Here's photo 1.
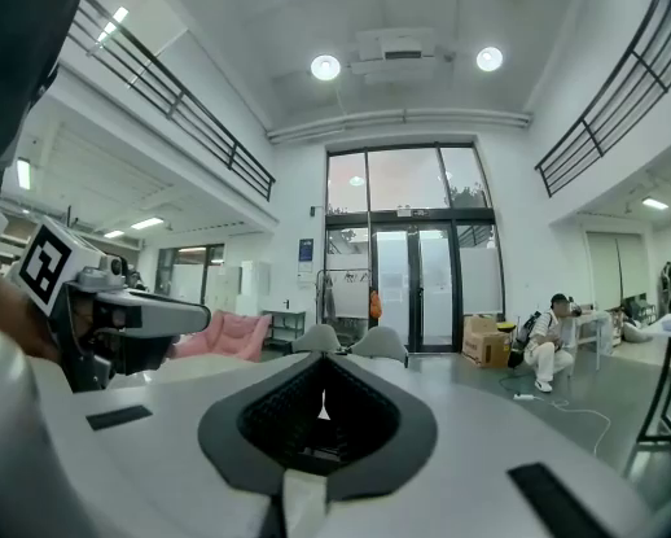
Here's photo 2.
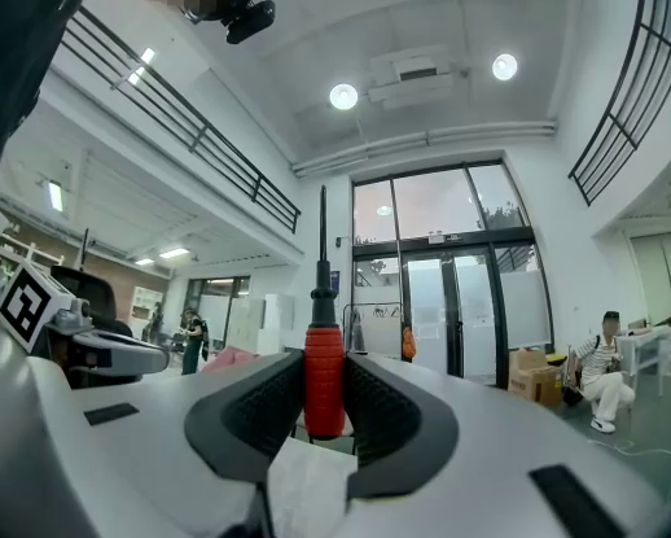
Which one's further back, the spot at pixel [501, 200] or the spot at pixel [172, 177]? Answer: The spot at pixel [501, 200]
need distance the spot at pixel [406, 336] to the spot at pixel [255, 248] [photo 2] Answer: 2.91 meters
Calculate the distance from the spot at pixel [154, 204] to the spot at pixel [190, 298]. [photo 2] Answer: 3.96 meters
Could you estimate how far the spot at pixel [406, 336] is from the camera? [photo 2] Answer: 2.84 meters
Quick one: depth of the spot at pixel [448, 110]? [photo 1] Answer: 3.09 meters
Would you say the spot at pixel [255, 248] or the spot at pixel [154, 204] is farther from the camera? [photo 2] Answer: The spot at pixel [255, 248]
